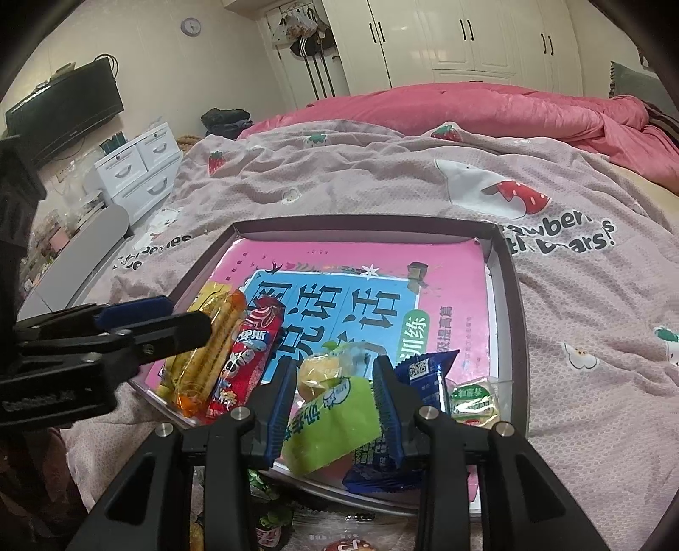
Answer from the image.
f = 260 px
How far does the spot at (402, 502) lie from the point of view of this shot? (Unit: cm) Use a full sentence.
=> From where the picture was taken, the spot at (402, 502) is about 9.8 cm away.
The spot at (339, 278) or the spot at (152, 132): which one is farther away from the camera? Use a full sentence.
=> From the camera's viewpoint, the farther of the spot at (339, 278) and the spot at (152, 132) is the spot at (152, 132).
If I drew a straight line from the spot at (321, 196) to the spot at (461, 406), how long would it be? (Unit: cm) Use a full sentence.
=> The real-world distance between the spot at (321, 196) and the spot at (461, 406) is approximately 31.4 cm.
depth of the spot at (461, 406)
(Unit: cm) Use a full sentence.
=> The camera sees the spot at (461, 406) at a depth of 11.3 cm.
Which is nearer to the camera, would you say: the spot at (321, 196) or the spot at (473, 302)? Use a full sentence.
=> Measured from the camera, the closer of the spot at (321, 196) and the spot at (473, 302) is the spot at (473, 302).
